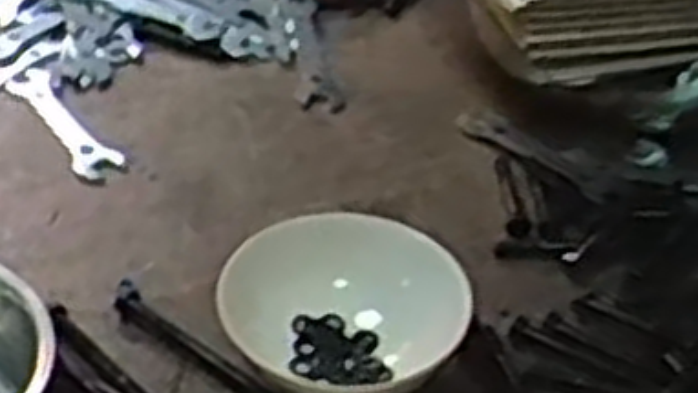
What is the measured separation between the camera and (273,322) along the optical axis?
30.61 inches

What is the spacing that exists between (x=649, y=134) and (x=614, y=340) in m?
0.23

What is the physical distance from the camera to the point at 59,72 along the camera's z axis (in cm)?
103.4

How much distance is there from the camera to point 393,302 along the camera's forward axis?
29.80 inches

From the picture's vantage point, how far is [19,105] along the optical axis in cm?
99.8

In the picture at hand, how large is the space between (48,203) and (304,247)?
0.21 meters

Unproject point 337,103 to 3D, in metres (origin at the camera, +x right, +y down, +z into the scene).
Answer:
(-0.009, -0.071, 1.021)

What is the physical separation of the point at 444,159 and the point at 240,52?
20.8 centimetres

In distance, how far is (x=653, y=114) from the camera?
97.8cm

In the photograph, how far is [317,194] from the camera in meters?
0.92

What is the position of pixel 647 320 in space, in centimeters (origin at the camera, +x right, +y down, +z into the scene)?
(17.4, 7.2, 80.2)

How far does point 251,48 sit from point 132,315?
339mm

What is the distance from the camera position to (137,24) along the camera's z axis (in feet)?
3.58

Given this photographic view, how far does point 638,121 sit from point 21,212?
0.44 m

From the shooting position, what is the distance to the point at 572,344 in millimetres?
793

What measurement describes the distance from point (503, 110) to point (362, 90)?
11.3 cm

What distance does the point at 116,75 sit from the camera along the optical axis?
103.4 centimetres

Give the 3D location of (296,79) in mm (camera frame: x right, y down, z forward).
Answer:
(-41, -91, 1044)
